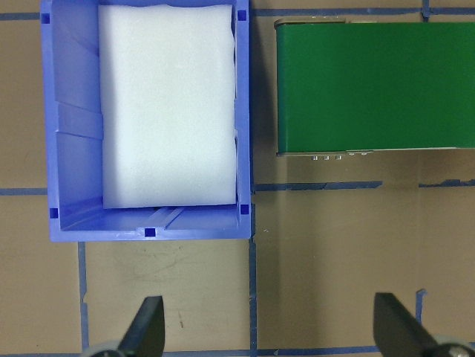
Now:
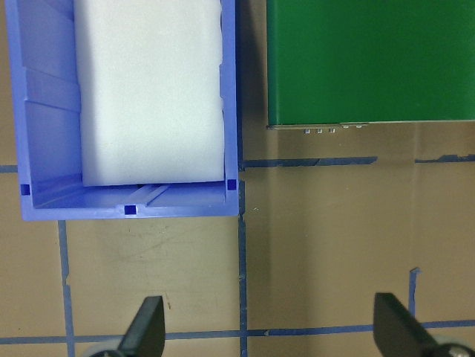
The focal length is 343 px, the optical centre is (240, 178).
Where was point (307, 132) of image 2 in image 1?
[315, 158]
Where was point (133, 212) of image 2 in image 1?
[153, 234]
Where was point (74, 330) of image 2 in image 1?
[90, 347]
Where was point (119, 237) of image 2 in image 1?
[135, 257]
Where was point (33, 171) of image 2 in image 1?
[61, 196]
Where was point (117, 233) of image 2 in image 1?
[133, 253]
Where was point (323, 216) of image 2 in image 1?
[331, 238]
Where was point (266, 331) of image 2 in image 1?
[276, 350]
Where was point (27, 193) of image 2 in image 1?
[56, 216]
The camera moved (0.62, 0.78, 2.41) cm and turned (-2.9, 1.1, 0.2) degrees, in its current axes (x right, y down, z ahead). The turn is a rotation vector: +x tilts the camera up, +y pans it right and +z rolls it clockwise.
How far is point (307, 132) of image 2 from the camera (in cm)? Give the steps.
Match in image 1: (315, 158)
Lens distortion: small
Without the rotation = (315, 158) rotated by (2.9, -1.1, -0.2) degrees = (308, 140)
Shift in y = 140 − 132 = 8 px, too small to triangulate
Estimated depth ≈ 44.2 cm
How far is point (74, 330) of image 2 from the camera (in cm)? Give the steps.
Match in image 1: (90, 347)
Lens distortion: small
Without the rotation = (90, 347) rotated by (2.9, -1.1, -0.2) degrees = (86, 328)
Shift in x = 86 − 74 = 12 px
Pixels from centre = 86 − 240 = -154 px
Depth = (focal length × move right − pixels from centre × move ahead) ÷ shift = (343 × 0.62 − (-154) × 2.41) ÷ 12 = (212.66 − (-371.14)) ÷ 12 = 583.8 ÷ 12 = 48.6 cm
